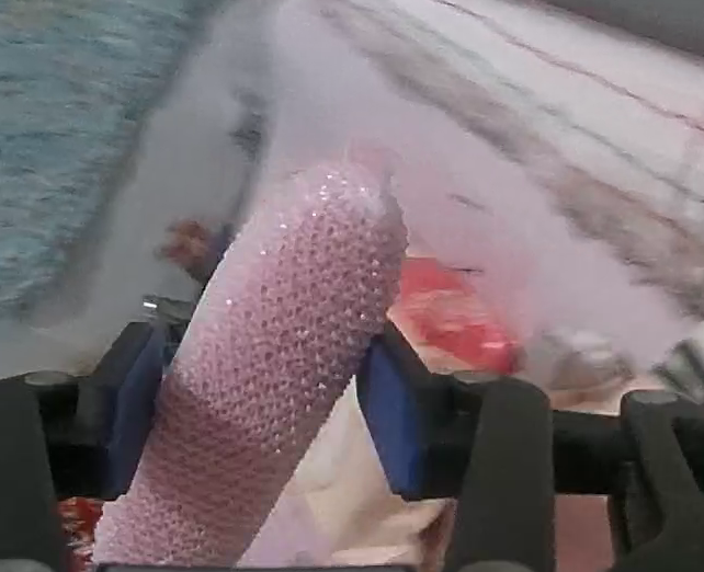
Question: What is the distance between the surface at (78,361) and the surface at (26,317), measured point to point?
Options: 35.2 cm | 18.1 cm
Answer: 18.1 cm

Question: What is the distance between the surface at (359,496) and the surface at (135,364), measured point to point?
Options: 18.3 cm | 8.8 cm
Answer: 18.3 cm

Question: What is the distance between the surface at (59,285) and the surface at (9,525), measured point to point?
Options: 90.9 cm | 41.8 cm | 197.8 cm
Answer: 197.8 cm

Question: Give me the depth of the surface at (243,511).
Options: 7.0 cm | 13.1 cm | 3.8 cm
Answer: 13.1 cm

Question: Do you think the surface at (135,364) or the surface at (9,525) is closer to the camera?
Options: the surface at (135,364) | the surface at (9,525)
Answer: the surface at (9,525)

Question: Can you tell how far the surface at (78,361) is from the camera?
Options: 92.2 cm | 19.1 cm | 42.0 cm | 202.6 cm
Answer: 202.6 cm

